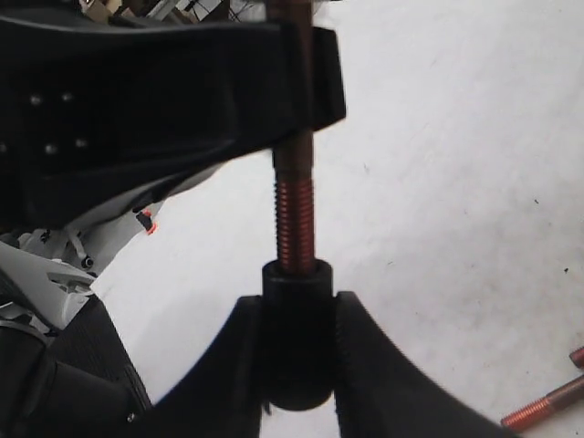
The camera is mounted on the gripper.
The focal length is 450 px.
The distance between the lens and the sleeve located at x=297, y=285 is 10.7 cm.
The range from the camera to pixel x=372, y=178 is 47.6 cm.
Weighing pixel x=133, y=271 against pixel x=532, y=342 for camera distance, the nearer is pixel x=532, y=342.
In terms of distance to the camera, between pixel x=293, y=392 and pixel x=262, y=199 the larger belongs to pixel x=262, y=199.
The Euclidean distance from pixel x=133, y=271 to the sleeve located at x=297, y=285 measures 62.5 cm.
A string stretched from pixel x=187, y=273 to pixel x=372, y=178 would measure 27.2 cm.
